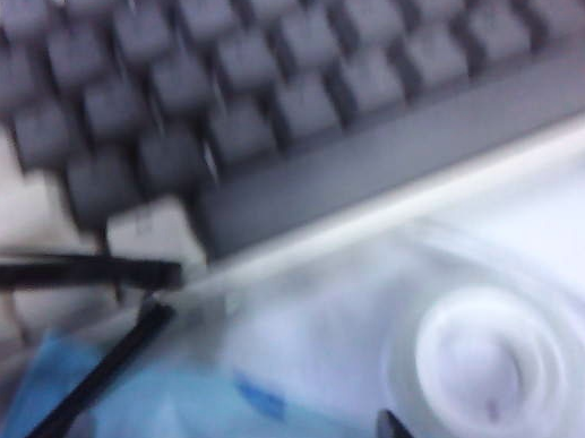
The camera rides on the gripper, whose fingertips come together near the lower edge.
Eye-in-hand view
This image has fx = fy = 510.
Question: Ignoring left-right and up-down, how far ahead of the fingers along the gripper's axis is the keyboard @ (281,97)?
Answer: 68 millimeters in the pointing direction.

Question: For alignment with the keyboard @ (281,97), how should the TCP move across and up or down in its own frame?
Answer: Go 9 millimeters right and 40 millimeters up.

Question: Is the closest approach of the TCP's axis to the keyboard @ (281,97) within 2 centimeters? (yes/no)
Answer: No

